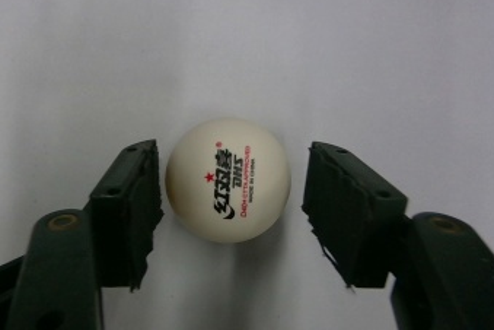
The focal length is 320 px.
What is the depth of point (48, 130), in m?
0.125
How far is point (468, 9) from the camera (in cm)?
13.4
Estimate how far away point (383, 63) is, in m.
0.130
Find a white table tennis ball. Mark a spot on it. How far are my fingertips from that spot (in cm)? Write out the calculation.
Where the fingertips would meet: pixel (231, 176), depth ≈ 11.4 cm
White table tennis ball: pixel (228, 167), depth ≈ 7.7 cm
Ahead = object depth − fingertip depth = 7.7 − 11.4 = -3.7 cm
Right of the fingertips ≈ -0.4 cm
Down from the fingertips ≈ -0.5 cm
Straight-line distance = √(ahead² + right² + down²) = √((-3.7)² + (-0.4)² + (-0.5)²) = 3.8 cm
